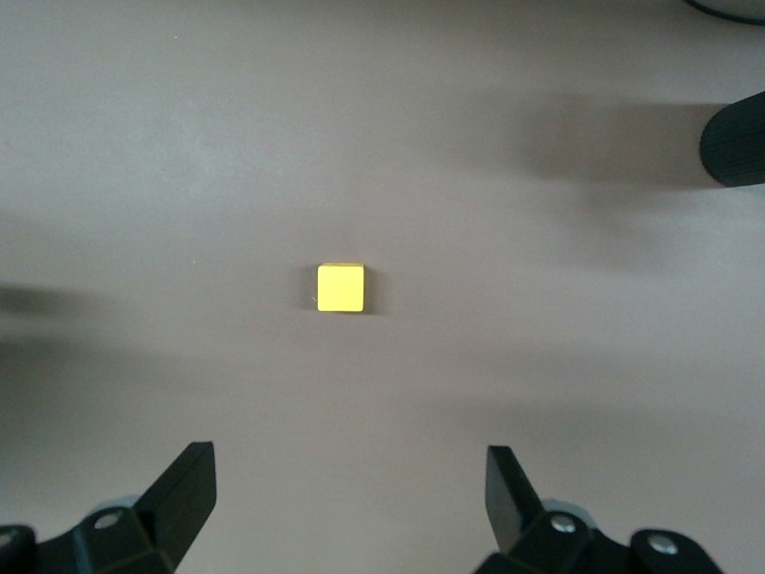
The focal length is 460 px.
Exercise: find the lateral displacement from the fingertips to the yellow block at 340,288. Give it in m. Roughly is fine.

left by 0.03 m

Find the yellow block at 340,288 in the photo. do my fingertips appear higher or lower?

lower

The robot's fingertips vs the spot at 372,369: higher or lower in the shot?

lower

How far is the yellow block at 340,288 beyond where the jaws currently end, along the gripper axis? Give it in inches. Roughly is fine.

about 13 in

